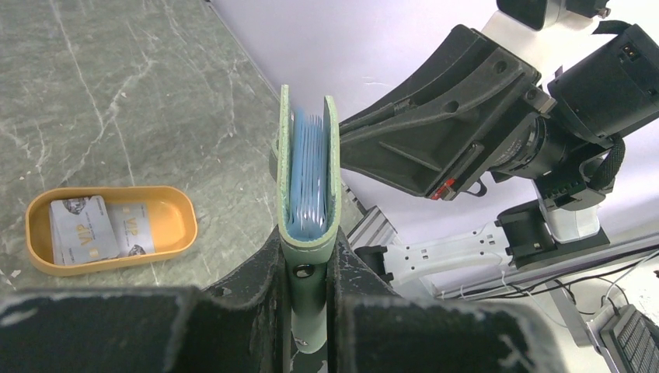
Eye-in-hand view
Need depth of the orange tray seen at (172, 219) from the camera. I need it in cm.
About 51.5 cm.
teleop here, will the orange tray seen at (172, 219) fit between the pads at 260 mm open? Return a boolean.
True
